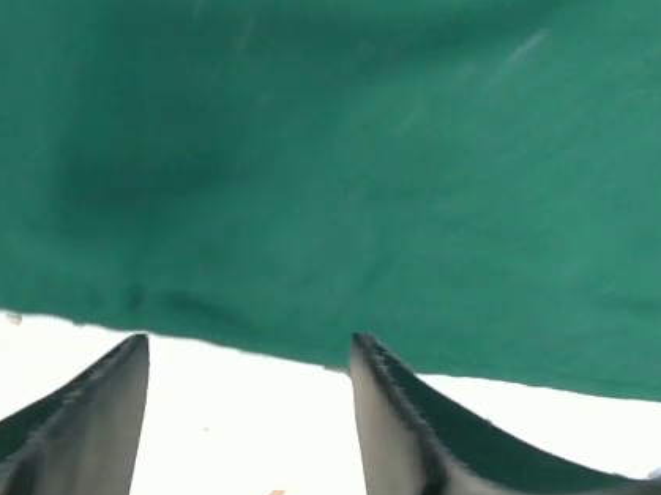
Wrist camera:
Is the spot at pixel (141,475) or is the spot at pixel (466,37) the farther one from the camera?
The spot at pixel (141,475)
Check if the spot at pixel (467,144) is closer to camera than the spot at pixel (467,475). Reply YES or NO.
NO
Is the gap between the camera and the spot at pixel (199,387) smaller than 0.097m? Reply YES or NO.
NO
What distance is the spot at pixel (73,358) from the camera at?
0.218m
How far is the spot at pixel (377,160) from me, looking through this camera?
0.209m
